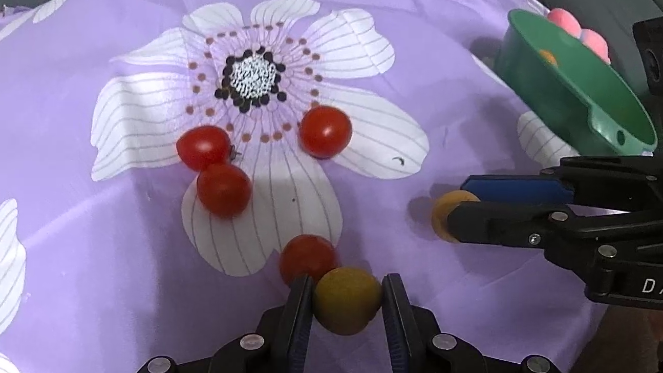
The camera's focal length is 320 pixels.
The arm must reach the small green lime-like fruit at (346, 302), starting from the pink plush toy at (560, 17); which direction across the image is that, right or left? Format: JSON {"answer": "left"}
If the pink plush toy and the small green lime-like fruit at (346, 302) were swept rightward together in the camera's view, which of the pink plush toy or the small green lime-like fruit at (346, 302) would be at the back, liable to be bumped from behind? Format: JSON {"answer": "the small green lime-like fruit"}
To push the purple flowered cloth at (85, 260) off the farther of the photo's left and right edges, which side of it do I poke, left or right? Format: JSON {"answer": "left"}
